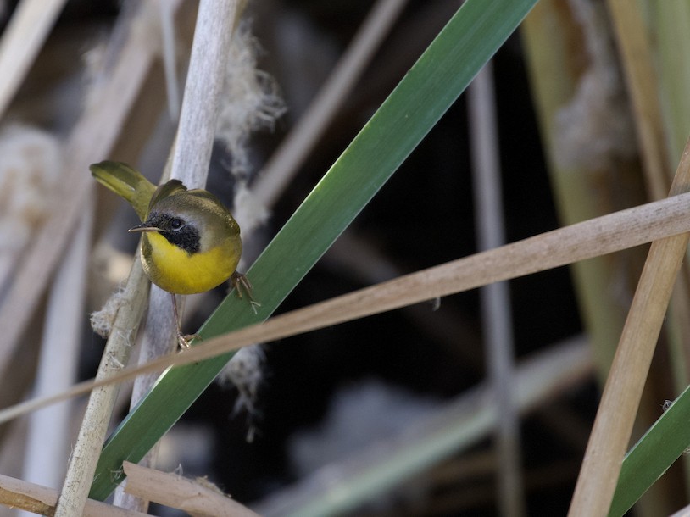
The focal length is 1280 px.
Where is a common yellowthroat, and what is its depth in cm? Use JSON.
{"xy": [180, 231], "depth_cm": 64.7}
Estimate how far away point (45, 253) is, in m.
0.82
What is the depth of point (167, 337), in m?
0.64
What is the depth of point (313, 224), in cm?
58.3
